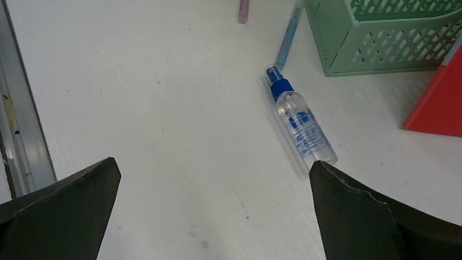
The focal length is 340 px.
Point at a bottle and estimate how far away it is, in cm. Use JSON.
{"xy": [303, 130], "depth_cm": 34.9}
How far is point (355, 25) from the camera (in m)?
0.333
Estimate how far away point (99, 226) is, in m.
0.129
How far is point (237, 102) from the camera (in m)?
0.386
